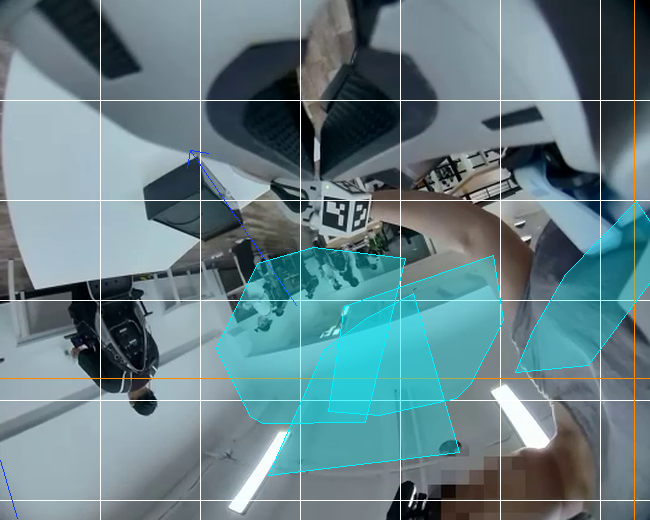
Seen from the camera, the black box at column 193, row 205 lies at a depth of 0.33 metres.
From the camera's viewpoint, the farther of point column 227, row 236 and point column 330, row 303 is point column 330, row 303.
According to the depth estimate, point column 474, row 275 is 3.73 metres from the camera.
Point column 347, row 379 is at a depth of 2.43 metres.
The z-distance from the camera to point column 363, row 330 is 2.38 metres.
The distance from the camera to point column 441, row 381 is 2.05 metres.
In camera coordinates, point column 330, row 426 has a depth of 2.03 metres.
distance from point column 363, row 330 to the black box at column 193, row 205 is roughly 2.44 metres
